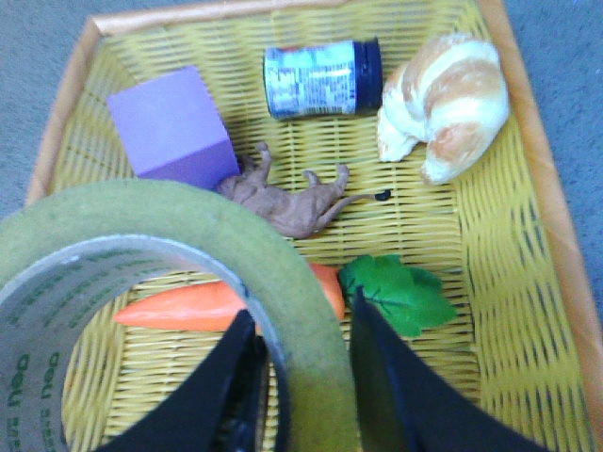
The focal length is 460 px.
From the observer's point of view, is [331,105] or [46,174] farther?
[331,105]

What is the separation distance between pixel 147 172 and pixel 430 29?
216mm

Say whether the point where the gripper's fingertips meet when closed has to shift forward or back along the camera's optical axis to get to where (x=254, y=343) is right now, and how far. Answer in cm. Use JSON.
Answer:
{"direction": "back", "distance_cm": 1.9}

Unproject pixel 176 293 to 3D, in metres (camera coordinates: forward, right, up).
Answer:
(0.282, -0.074, -0.047)

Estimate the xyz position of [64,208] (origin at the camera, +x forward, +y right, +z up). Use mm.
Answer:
(109, -54, 2)

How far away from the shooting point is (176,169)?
282mm

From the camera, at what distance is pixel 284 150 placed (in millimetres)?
338

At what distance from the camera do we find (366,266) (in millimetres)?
257

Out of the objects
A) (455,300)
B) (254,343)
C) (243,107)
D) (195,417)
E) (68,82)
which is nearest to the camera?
(195,417)

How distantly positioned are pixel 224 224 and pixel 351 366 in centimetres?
4.5

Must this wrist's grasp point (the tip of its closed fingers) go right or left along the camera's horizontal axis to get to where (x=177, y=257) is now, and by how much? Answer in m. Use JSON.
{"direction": "left", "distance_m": 0.033}

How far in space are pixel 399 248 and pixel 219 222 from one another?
0.678ft

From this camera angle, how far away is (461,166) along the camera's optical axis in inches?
9.90

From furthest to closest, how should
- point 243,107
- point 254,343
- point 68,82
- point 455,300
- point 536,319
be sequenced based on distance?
point 243,107 → point 68,82 → point 455,300 → point 536,319 → point 254,343

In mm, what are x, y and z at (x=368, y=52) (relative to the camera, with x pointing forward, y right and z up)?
(311, 47, 109)

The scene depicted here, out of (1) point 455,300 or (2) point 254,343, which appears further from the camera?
(1) point 455,300

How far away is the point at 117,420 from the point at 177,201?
0.217 m

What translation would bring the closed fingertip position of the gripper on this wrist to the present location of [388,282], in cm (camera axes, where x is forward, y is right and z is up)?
(13.2, 4.5, -0.4)

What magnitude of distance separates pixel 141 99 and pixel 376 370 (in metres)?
0.257

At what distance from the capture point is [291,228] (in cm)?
28.9

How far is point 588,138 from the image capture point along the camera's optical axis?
0.324 m

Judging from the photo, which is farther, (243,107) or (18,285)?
(243,107)

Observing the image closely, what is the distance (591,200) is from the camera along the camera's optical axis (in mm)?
305

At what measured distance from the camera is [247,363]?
0.295 ft

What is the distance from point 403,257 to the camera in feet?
0.974

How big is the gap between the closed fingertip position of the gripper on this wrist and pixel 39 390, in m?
0.076

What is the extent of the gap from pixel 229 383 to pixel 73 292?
6.5cm
